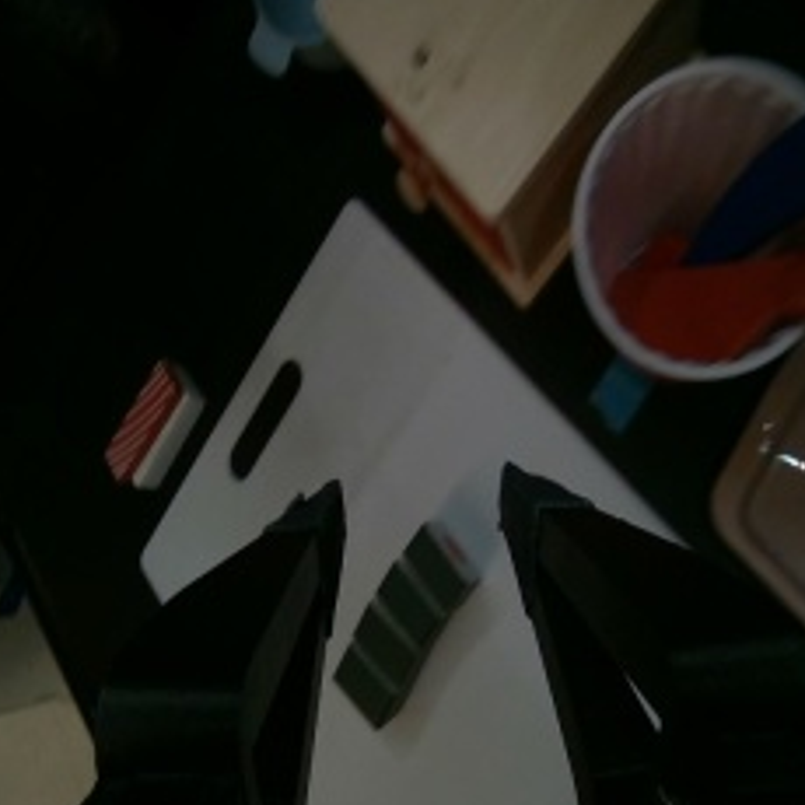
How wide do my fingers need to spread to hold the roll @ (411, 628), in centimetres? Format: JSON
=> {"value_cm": 4.1}
